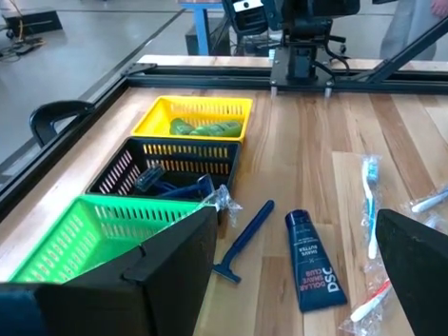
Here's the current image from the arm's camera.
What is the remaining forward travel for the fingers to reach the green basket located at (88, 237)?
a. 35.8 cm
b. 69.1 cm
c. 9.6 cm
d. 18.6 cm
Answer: d
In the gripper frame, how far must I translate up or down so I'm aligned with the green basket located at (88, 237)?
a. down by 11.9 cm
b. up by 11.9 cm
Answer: a
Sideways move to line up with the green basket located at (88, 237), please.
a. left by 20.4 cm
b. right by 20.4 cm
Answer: a
